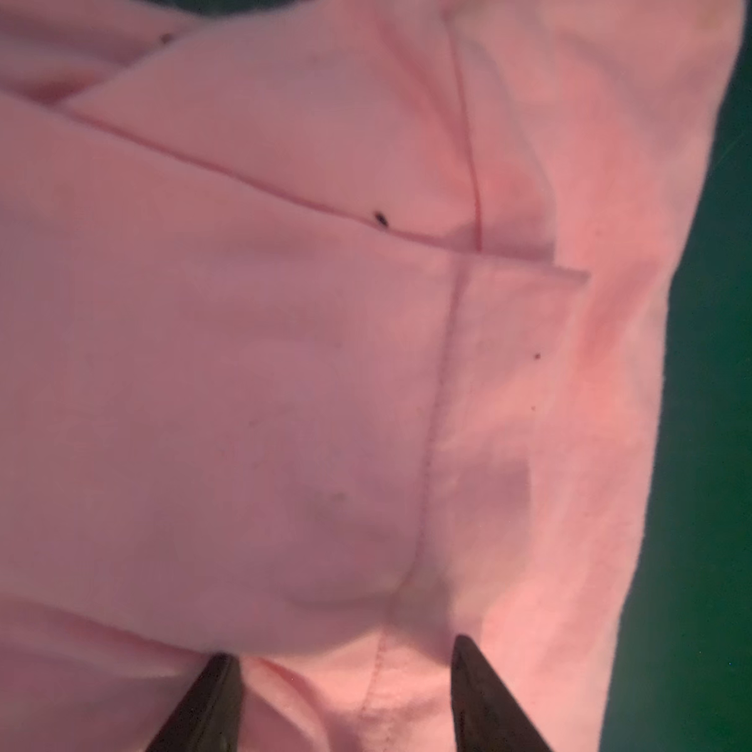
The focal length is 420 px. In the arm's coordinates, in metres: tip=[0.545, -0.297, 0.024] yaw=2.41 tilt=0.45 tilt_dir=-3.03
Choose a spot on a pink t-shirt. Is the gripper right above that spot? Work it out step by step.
Pink t-shirt: pixel (210, 304)
Going straight down, the gripper lands at: (346, 627)
Error right in the image: about -0.025 m
Error up in the image: about 0.066 m
Image right, in the arm's axes = (cos(yaw), sin(yaw)) = (cos(2.41), sin(2.41)) = (-0.744, 0.668)
Image up, in the arm's axes = (-sin(yaw), cos(yaw)) = (-0.668, -0.744)
Move = error right * image right + error up * image up = -0.025 * (-0.744, 0.668) + 0.066 * (-0.668, -0.744) = (-0.025, -0.066) m
Goal = tip + move = (0.545, -0.297) + (-0.025, -0.066) = (0.520, -0.363) m
Distance to move = sqrt((-0.025)^2 + (-0.066)^2) = 0.071 m
Lined up (within 0.02 m)? 0.071 >= 0.02, so no
